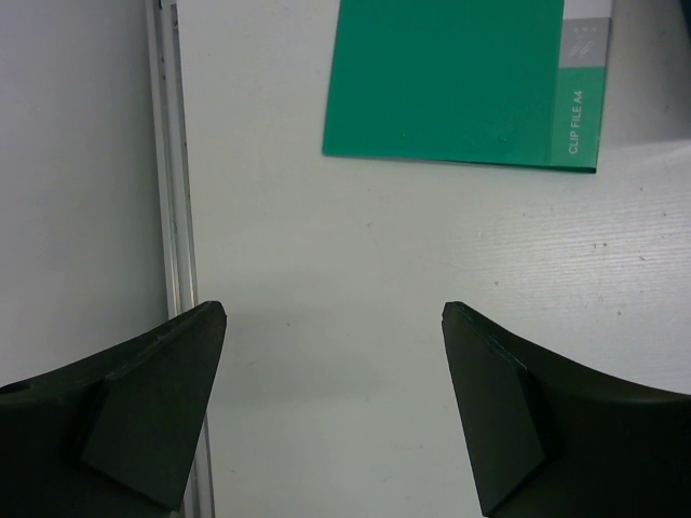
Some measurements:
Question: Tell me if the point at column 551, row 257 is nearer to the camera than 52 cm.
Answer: yes

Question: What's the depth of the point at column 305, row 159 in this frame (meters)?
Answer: 0.401 m

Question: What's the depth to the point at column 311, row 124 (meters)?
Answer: 0.401 m

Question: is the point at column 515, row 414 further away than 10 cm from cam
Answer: no

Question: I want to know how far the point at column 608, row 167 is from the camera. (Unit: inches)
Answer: 13.9 in

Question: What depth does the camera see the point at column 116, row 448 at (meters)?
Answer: 0.082 m

